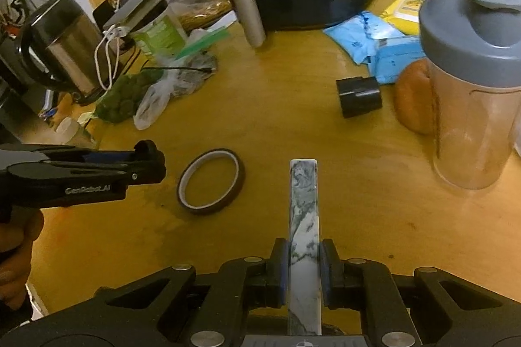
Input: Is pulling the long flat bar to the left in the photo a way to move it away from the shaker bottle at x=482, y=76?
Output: yes
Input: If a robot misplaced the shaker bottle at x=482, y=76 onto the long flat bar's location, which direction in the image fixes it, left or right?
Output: right
